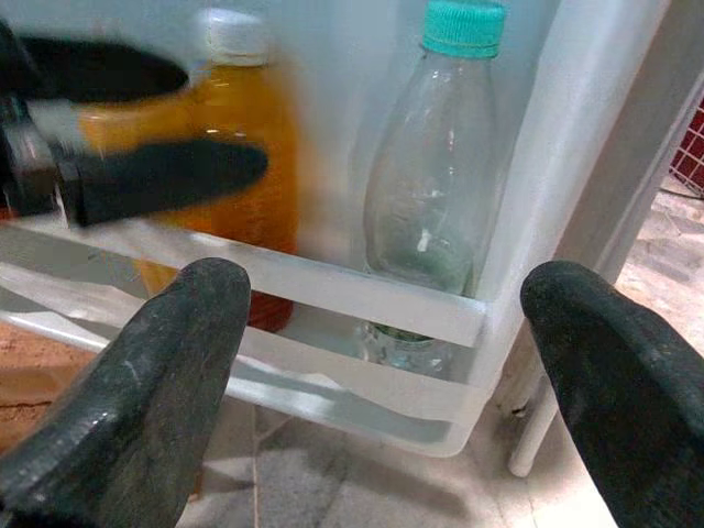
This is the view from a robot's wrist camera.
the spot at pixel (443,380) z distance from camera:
22.9 cm.
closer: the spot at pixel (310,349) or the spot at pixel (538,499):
The spot at pixel (310,349).
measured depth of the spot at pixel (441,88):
18.1 cm.
